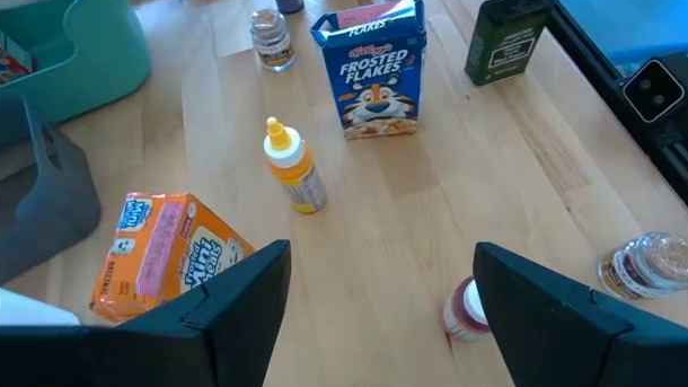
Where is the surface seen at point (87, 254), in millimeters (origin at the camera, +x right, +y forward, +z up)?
(-245, 347, -58)

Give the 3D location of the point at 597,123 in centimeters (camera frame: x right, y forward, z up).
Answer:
(24.5, 34.8, 6.8)

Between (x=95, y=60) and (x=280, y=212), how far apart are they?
0.251 metres

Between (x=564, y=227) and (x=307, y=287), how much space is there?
225mm

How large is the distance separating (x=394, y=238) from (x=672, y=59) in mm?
279

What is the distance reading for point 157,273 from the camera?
200 mm

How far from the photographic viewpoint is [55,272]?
1.124 ft

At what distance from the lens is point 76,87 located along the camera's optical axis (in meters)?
0.384

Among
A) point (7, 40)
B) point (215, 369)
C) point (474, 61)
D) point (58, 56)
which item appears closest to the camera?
point (215, 369)

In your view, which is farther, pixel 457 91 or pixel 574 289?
pixel 457 91

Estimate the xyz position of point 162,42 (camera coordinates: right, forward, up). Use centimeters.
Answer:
(-23.3, 46.8, 19.4)

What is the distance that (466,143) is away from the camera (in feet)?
1.161

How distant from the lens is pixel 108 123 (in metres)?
0.416

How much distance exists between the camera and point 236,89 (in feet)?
1.371

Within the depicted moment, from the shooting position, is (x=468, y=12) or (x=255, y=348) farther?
(x=468, y=12)

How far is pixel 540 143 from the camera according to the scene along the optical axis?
0.345m

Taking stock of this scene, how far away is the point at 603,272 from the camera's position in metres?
0.281

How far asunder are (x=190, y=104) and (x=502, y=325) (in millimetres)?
414

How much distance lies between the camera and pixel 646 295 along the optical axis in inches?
10.00

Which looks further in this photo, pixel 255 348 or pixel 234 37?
pixel 234 37

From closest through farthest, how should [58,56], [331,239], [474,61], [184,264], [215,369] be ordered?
[215,369], [184,264], [331,239], [474,61], [58,56]

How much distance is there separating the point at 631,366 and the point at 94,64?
468mm

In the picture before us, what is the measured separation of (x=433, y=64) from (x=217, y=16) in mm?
292
